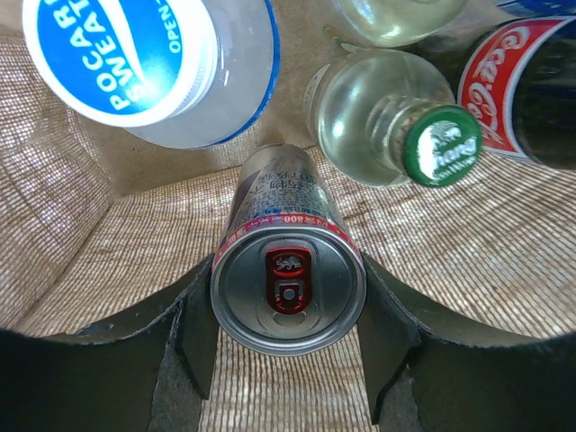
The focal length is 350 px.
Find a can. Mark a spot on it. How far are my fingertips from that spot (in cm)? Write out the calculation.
Where the fingertips would meet: at (289, 261), depth ≈ 14.9 cm
Can: at (289, 281), depth ≈ 11.4 cm
Forward = object depth - fingertip depth = 11.4 - 14.9 = -3.5 cm
Right of the fingertips ≈ 0.0 cm
Down from the fingertips ≈ 0.2 cm
Distance = √(forward² + right² + down²) = √((-3.5)² + 0.0² + 0.2²) = 3.5 cm
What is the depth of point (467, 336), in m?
0.064
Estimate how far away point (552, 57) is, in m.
0.119
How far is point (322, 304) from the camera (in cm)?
11.8
